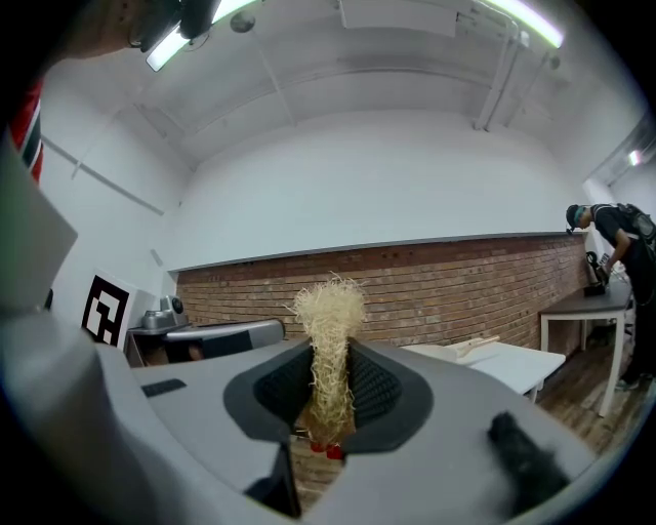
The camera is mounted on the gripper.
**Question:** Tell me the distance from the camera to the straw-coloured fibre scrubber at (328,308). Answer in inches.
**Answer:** 3.8 inches

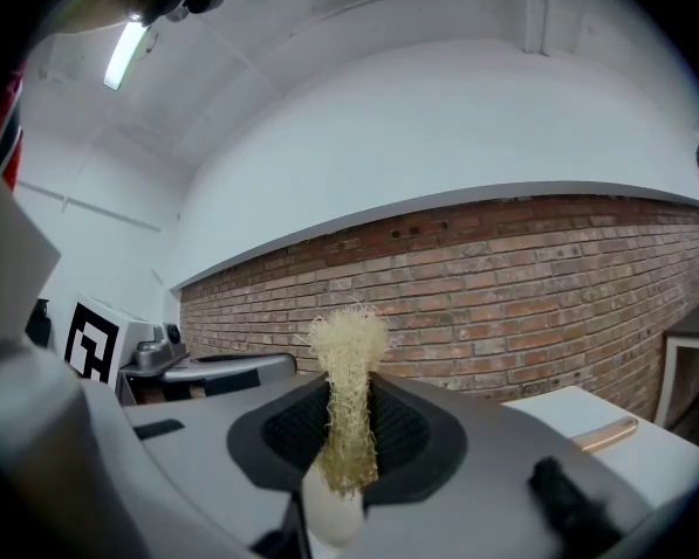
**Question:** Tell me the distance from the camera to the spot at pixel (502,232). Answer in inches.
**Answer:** 21.0 inches

